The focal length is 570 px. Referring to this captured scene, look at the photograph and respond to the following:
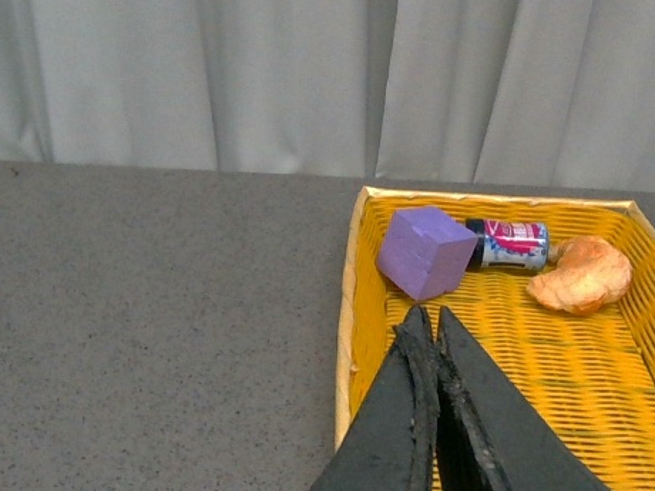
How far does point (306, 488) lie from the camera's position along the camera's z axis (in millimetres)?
373

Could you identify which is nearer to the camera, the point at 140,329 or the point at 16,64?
the point at 140,329

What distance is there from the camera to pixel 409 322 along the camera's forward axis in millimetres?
94

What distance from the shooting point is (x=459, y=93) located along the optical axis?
646 millimetres

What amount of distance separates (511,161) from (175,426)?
1.609 ft

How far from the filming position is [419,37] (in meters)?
0.589

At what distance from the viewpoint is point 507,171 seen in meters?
0.695

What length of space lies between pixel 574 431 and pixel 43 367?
40.3 cm

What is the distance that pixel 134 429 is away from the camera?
410mm

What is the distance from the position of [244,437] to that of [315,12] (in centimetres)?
42.6

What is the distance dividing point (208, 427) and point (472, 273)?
0.921 ft

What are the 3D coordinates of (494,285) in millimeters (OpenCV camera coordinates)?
(160, 38, 533)

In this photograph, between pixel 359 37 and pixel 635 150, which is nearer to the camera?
pixel 359 37

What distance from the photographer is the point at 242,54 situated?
639 millimetres

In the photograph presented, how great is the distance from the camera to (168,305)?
0.517 metres

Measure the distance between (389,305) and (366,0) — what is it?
32.3 cm

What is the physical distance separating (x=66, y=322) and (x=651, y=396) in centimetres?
48.0

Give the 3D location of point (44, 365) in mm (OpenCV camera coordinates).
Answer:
(-218, 92, 460)

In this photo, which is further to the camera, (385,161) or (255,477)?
(385,161)

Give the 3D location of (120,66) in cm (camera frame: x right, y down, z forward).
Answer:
(-23.1, -20.2, 64.5)

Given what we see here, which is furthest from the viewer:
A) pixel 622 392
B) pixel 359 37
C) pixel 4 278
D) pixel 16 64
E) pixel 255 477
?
pixel 16 64

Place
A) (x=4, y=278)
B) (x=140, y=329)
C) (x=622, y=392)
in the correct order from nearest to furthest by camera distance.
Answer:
(x=622, y=392)
(x=140, y=329)
(x=4, y=278)

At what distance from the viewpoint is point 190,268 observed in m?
0.558
